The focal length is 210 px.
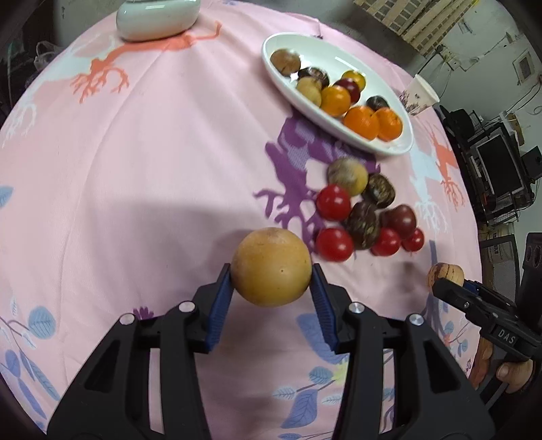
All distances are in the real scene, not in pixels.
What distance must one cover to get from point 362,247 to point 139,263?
17.5 cm

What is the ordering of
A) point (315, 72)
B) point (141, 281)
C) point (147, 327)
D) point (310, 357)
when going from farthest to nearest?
point (315, 72) > point (310, 357) > point (141, 281) > point (147, 327)

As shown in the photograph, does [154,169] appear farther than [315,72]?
No

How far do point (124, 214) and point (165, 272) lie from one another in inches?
2.11

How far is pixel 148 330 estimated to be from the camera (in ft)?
0.214

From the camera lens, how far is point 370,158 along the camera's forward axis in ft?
0.771

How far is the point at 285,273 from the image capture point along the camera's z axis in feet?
0.328

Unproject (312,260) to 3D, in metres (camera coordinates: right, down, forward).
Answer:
(0.034, 0.037, 0.167)

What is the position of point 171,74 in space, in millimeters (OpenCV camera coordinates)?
(-112, -159, 174)

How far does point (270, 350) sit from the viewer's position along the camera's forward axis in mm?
133

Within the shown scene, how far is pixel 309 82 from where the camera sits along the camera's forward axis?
0.197 meters

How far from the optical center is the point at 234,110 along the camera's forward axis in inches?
7.22

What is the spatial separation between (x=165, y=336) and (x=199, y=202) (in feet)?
0.351

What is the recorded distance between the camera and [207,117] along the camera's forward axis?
0.173 meters

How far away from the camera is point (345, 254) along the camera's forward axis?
15.2 centimetres

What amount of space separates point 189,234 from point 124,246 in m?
0.051

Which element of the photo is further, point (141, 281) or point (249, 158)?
point (249, 158)

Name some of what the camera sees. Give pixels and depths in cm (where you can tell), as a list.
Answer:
- pink printed tablecloth [135,169]: 13.7 cm
- white oval ceramic dish [400,147]
- round yellow-tan smooth-skinned fruit [271,266]: 9.9 cm
